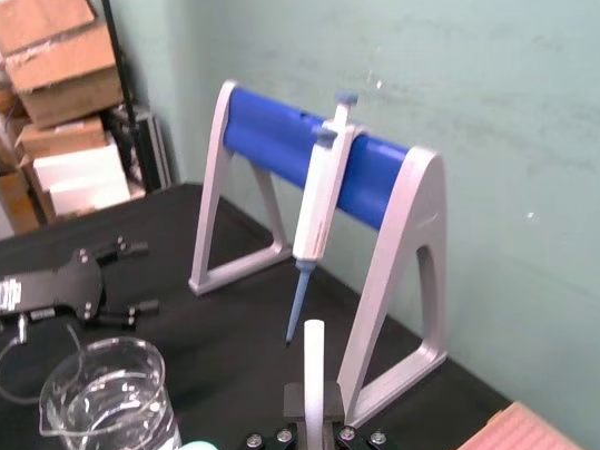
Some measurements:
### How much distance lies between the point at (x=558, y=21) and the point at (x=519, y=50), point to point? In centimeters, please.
5.4 centimeters.

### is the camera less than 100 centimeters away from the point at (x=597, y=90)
Yep.

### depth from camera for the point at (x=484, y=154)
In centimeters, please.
68.1 centimeters.

